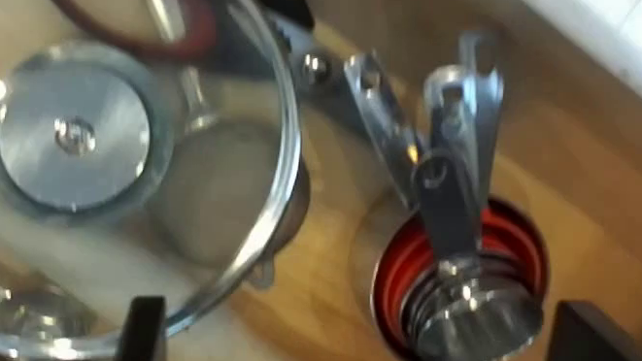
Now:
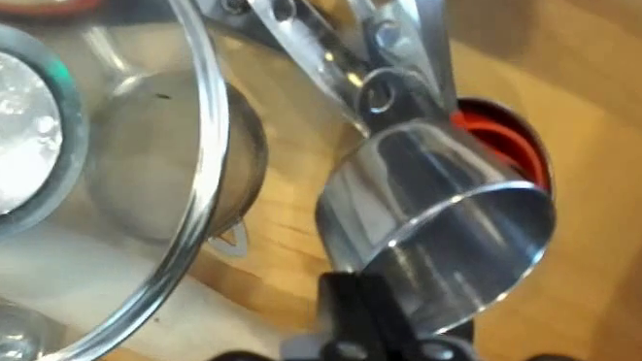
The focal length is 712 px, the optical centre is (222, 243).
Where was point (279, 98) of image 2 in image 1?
[337, 158]
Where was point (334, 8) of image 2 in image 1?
[398, 93]
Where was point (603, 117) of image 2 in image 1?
[602, 237]
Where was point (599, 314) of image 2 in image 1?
out of view
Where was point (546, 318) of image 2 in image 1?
out of view
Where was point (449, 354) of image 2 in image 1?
on the gripper
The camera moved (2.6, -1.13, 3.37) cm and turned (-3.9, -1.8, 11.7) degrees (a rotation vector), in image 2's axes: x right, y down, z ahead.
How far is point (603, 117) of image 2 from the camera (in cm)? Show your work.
In image 1: (602, 237)
Lens distortion: small
Corrected for the turn = (602, 237) rotated by (3.9, 1.8, -11.7) degrees = (619, 107)
Parallax in x = 619 − 603 = 16 px
Pixels from centre = 619 − 222 = 397 px
Depth = (focal length × move right − pixels from centre × move ahead) ÷ parallax = (712 × 2.6 − 397 × 3.37) ÷ 16 = (1851.2 − 1337.89) ÷ 16 = 513.31 ÷ 16 = 32.1 cm
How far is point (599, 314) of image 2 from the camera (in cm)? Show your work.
In image 1: out of view, so can't triangulate
Depth ≈ 35.5 cm
